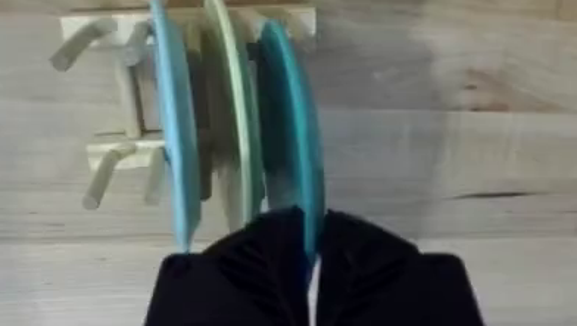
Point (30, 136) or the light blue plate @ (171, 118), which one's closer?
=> Going with the light blue plate @ (171, 118).
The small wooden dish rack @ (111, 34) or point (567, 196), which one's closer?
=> Going with the small wooden dish rack @ (111, 34).
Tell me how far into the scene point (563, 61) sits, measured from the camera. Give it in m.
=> Maybe 0.321 metres.
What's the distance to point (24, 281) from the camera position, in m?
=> Estimated at 0.341 metres.
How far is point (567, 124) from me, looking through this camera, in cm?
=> 33.9 centimetres or so.
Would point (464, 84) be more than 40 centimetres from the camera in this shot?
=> No.
